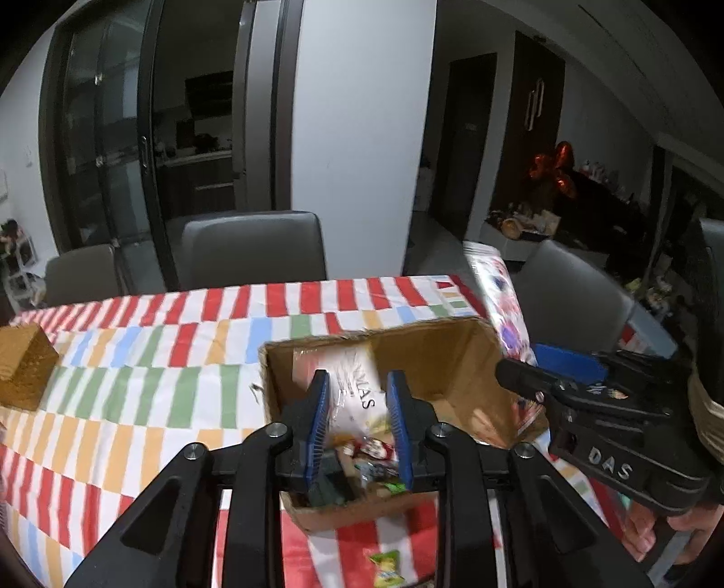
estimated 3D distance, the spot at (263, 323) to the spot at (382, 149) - 40.4 inches
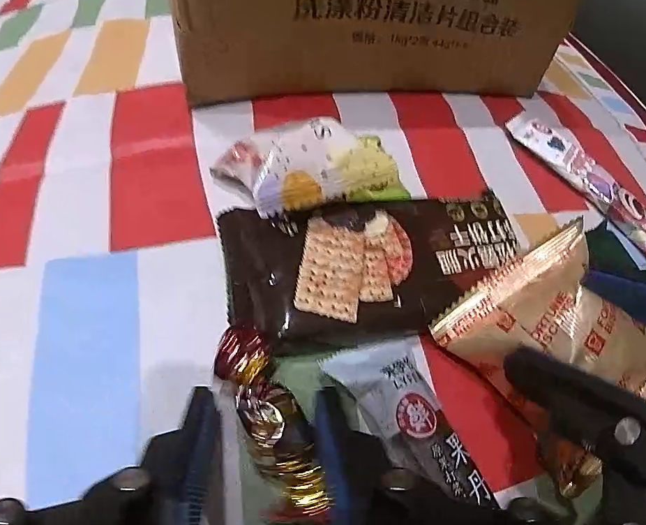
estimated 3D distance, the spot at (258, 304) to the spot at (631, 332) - 4.8 inches
